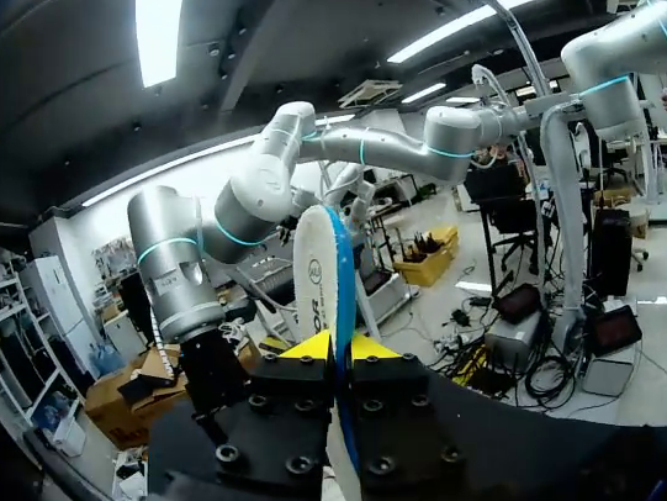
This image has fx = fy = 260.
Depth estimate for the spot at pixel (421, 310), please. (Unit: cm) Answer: 200
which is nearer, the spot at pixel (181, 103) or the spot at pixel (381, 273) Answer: spot at pixel (381, 273)
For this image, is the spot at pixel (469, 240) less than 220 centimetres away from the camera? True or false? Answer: False
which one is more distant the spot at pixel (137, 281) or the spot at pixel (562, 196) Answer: spot at pixel (137, 281)
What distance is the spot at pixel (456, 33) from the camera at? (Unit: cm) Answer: 296
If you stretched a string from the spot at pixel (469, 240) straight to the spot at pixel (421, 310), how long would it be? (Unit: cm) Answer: 147
